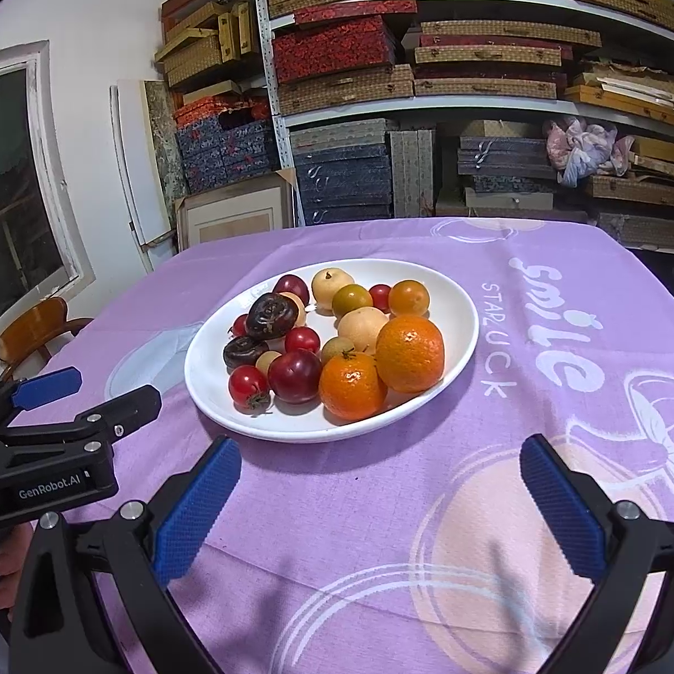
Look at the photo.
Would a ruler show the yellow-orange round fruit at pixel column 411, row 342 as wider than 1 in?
Yep.
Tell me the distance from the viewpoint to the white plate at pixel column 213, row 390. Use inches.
Approx. 10.1 in.
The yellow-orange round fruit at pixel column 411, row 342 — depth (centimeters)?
Approx. 19.8 cm.
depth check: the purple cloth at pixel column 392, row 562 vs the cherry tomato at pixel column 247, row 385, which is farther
The cherry tomato.
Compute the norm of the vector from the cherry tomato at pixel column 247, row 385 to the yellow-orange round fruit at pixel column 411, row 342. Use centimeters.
Approx. 12.5 cm.
